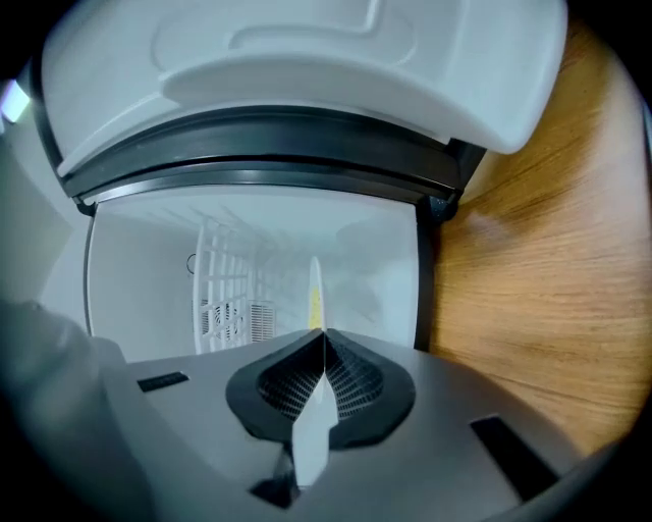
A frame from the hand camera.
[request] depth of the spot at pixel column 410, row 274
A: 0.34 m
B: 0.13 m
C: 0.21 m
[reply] B: 0.13 m
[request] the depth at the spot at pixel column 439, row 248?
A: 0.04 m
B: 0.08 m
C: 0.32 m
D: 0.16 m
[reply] D: 0.16 m
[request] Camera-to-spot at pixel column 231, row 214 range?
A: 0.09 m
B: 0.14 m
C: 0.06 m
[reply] B: 0.14 m
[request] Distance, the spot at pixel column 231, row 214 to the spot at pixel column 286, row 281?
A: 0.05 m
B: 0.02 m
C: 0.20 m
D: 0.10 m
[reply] C: 0.20 m
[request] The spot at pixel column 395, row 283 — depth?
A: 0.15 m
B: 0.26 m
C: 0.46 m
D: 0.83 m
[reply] A: 0.15 m
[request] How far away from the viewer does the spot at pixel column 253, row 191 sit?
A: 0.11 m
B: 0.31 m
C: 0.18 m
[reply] A: 0.11 m
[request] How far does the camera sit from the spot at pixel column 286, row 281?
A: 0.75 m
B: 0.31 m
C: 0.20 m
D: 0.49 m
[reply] B: 0.31 m
